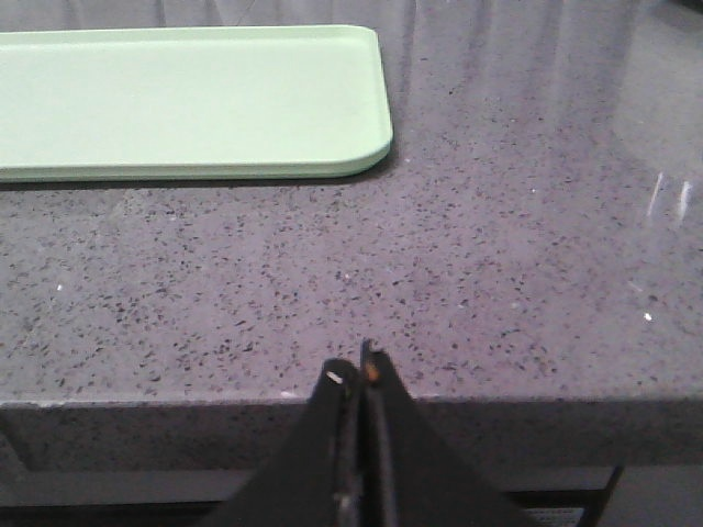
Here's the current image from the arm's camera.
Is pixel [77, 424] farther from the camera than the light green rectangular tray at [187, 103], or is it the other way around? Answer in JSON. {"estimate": "light green rectangular tray at [187, 103]"}
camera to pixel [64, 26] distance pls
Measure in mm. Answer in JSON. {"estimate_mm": 543}
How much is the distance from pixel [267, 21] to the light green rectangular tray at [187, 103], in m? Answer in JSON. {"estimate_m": 0.237}
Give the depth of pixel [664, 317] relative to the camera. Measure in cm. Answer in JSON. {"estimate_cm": 19.7}
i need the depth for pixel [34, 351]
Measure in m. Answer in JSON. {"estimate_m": 0.190}
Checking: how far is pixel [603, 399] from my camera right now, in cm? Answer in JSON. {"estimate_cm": 17.0}
